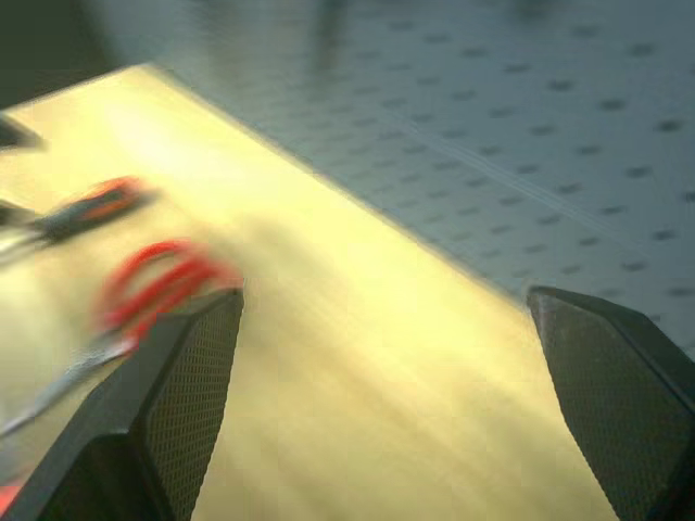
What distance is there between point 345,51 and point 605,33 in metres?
0.157

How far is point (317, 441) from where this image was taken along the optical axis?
247 millimetres

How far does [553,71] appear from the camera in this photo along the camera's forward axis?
200mm

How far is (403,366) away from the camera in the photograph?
279 mm

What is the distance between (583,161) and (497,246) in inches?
3.39

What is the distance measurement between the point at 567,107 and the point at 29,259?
1.216 feet

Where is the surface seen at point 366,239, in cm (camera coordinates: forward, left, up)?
(34.8, -1.9, 1.8)

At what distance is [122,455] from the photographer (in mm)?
59

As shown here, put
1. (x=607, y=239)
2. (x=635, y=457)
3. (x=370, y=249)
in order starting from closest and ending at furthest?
(x=635, y=457) → (x=607, y=239) → (x=370, y=249)

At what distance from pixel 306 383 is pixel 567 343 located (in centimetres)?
20.1

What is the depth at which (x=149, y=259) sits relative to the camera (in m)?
0.323

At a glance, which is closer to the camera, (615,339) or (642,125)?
(615,339)

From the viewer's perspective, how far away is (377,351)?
285mm

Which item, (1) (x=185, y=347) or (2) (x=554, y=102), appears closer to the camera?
(1) (x=185, y=347)

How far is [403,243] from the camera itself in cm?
34.6

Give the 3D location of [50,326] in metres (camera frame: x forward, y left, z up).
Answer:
(0.285, 0.196, -0.044)

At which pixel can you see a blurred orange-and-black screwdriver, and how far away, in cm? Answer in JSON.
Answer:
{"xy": [93, 206], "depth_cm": 34.2}

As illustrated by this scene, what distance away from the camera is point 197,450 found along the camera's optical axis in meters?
0.076
